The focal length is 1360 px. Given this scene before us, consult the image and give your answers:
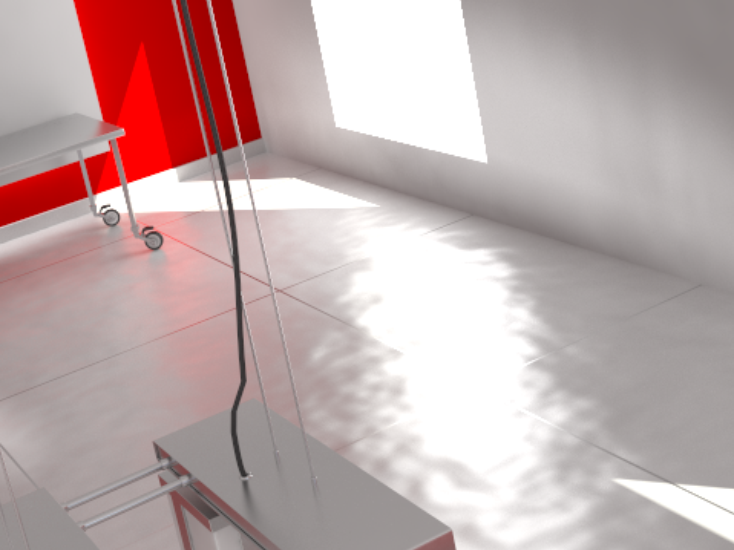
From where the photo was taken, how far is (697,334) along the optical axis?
202 inches

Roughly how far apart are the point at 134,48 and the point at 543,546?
15.8 feet

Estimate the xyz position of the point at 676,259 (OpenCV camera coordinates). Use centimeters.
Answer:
(123, -7, 560)

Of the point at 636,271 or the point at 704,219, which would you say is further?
the point at 636,271

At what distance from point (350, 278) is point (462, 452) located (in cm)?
179

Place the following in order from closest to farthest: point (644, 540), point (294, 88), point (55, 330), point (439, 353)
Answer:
point (644, 540)
point (439, 353)
point (55, 330)
point (294, 88)

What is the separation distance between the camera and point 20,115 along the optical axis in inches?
290

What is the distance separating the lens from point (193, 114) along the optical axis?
8.25 metres

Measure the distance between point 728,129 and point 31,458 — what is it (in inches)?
112

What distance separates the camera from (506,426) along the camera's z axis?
15.5 ft

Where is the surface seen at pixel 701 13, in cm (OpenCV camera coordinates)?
(120, -95, 499)

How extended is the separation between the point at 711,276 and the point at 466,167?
1.56m

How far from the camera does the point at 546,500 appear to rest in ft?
14.0

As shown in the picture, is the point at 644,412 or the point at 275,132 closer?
the point at 644,412

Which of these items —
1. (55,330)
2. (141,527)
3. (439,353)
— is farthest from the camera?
(55,330)

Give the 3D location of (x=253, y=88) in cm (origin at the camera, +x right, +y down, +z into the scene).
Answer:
(-70, -116, 839)

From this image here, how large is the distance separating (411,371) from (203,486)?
4.17m

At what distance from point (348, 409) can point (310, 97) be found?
3.15 metres

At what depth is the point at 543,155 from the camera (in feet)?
20.0

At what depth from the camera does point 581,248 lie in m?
6.09

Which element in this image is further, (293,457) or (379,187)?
(379,187)

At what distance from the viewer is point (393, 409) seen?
4.98 meters

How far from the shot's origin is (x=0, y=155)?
270 inches
